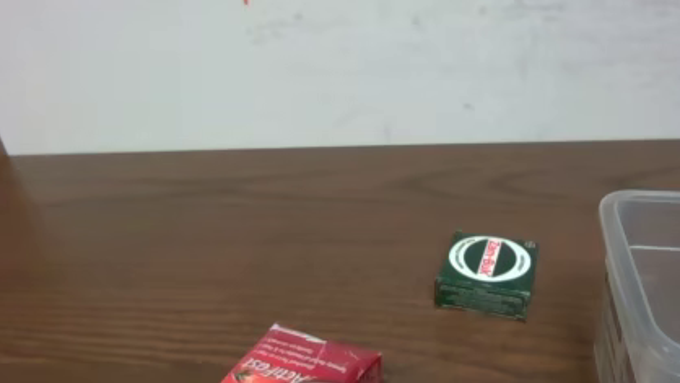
Prompt: How about the small green box, does it exceed 100 mm across? (Y/N)
Response: N

